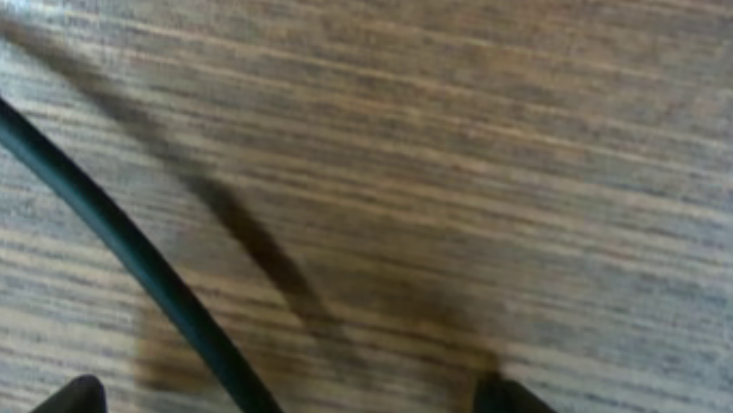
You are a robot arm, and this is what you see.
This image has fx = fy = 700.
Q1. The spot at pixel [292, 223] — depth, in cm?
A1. 9.5 cm

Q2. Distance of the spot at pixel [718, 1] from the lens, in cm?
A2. 8.4 cm

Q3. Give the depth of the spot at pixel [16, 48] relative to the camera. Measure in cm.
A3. 8.8 cm

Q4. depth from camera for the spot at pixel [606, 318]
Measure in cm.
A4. 9.8 cm

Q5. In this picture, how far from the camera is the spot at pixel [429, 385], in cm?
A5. 10.2 cm

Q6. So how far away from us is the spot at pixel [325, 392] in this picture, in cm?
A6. 10.3 cm

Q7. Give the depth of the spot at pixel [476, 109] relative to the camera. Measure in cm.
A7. 8.9 cm

